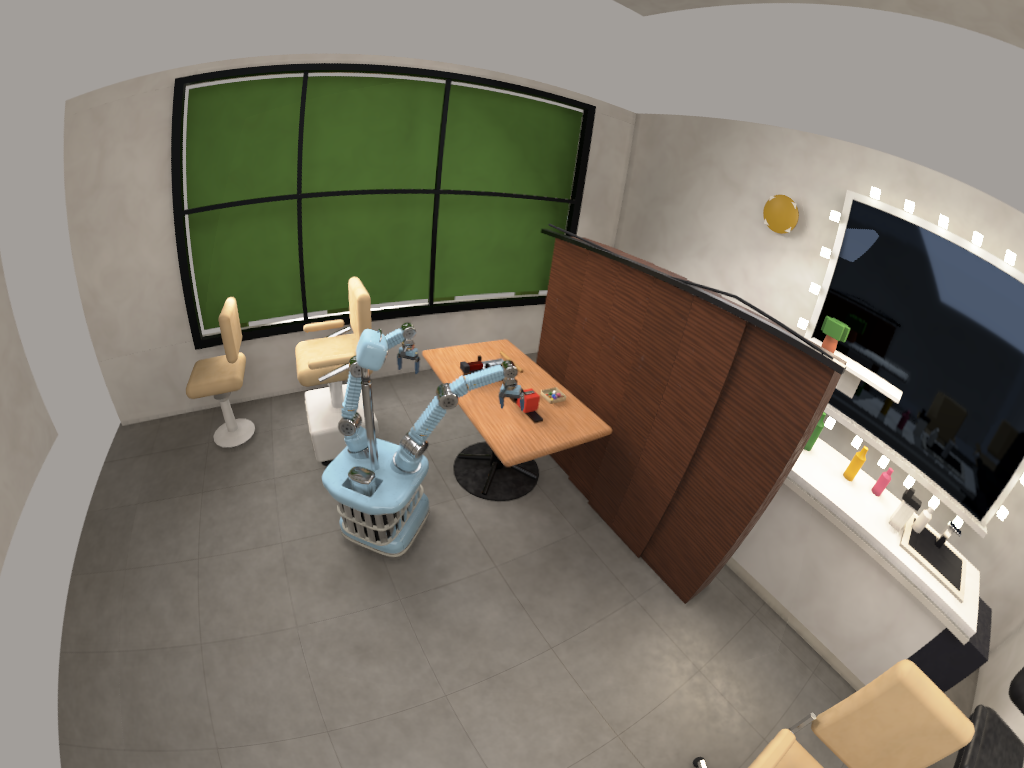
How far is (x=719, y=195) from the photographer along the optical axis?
10.120 feet

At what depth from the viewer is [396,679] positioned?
146.1 cm

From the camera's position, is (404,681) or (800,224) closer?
(404,681)

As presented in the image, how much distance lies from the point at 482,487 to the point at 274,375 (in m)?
2.207

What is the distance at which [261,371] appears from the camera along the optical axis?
10.173 ft

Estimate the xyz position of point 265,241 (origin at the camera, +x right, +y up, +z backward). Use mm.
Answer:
(-2191, 1267, -2870)

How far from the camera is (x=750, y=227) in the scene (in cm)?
290.0

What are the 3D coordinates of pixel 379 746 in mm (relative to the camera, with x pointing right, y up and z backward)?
(-585, -1599, -1143)

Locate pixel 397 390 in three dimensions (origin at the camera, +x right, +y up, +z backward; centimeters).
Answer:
(-108.8, -6.2, -363.6)

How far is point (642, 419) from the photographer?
210.5 cm

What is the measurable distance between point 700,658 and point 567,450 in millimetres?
1722

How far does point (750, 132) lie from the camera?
258.6cm

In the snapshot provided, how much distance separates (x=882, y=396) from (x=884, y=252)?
3.428ft

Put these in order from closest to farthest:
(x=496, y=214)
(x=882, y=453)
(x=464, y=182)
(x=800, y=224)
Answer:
(x=882, y=453)
(x=800, y=224)
(x=464, y=182)
(x=496, y=214)

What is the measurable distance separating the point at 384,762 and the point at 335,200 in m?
3.958

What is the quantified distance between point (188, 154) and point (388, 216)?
6.616ft

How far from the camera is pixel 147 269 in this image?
210.9 centimetres

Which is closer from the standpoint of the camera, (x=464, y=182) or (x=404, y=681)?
(x=404, y=681)

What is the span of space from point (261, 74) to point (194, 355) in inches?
94.41

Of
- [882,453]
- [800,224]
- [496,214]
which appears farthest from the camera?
[496,214]

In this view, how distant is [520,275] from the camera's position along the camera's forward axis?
175.07 inches

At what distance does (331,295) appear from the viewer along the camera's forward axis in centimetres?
346.2

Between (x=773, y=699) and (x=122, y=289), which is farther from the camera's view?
(x=122, y=289)
